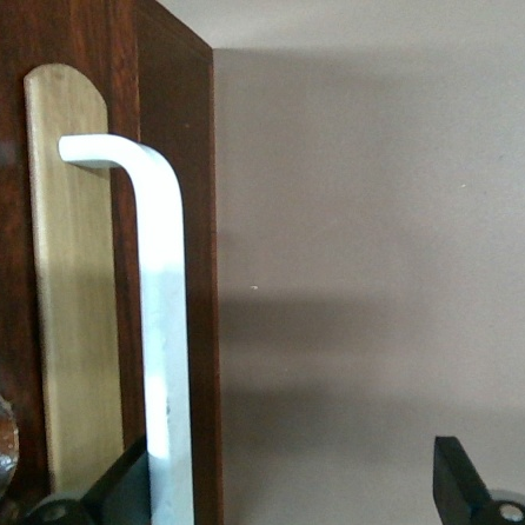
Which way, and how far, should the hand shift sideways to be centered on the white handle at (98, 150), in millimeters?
left by 60mm
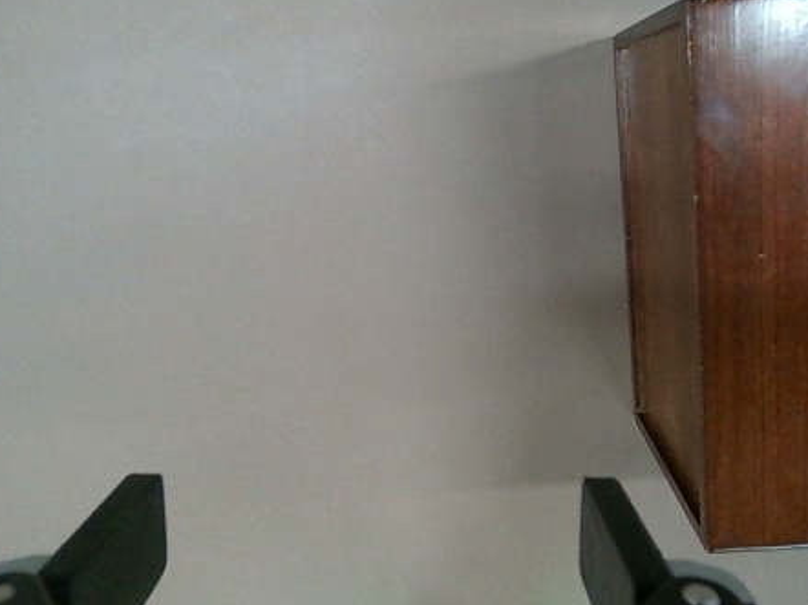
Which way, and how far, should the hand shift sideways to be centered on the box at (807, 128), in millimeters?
right by 231mm
